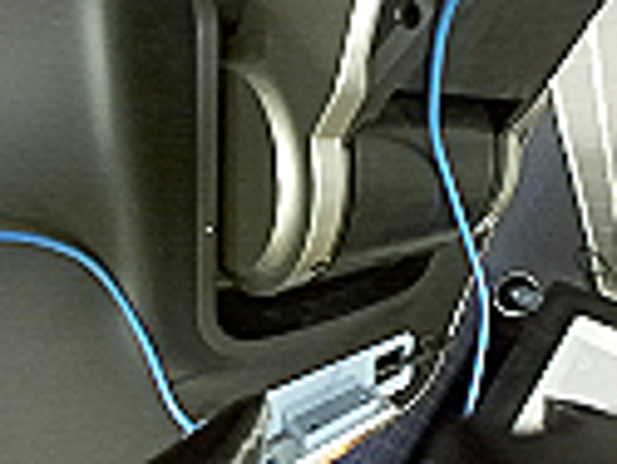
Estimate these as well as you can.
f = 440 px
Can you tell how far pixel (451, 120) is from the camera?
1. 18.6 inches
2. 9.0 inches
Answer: 2
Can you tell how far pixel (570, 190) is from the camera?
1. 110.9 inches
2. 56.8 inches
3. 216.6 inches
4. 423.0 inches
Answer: 2
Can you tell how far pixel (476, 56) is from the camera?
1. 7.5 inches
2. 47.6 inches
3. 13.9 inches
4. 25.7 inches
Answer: 1
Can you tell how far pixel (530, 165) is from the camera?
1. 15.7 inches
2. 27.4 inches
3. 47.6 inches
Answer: 3
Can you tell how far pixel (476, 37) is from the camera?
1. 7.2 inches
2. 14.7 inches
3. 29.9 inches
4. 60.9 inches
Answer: 1
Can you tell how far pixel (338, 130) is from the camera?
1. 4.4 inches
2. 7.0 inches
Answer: 2
